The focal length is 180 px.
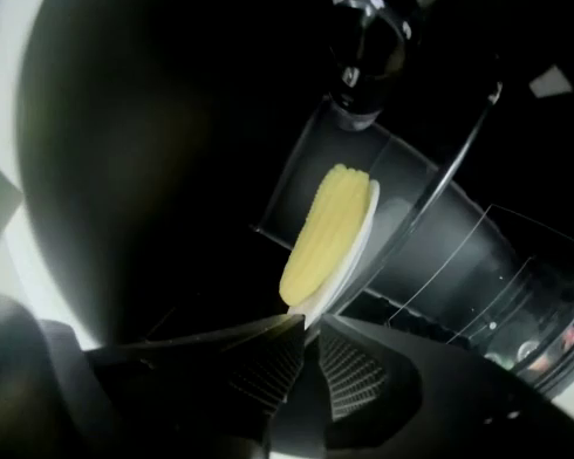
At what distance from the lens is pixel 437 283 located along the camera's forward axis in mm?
297

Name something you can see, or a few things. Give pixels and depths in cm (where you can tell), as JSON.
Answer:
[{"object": "corn", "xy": [332, 231], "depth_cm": 13.2}, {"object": "clear shelf", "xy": [431, 238]}]

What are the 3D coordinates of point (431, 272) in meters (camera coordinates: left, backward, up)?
(-0.302, -0.293, -0.092)

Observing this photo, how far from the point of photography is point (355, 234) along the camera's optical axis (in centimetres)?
13.2

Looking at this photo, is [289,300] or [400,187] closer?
[289,300]

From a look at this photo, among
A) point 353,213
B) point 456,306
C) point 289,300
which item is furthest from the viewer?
point 456,306

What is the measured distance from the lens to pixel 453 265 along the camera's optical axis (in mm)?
273

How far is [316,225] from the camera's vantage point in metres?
0.139

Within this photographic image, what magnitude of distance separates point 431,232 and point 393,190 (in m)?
0.117

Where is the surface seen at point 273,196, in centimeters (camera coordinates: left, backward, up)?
(2.6, -32.8, 6.2)

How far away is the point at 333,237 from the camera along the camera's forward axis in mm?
134

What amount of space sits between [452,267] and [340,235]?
349mm

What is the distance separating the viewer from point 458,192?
228 millimetres

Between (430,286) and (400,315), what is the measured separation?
96 millimetres

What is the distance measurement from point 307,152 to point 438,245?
31.0cm

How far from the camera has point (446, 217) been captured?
24.9cm

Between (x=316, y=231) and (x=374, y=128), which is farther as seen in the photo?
(x=374, y=128)

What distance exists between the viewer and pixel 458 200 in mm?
233
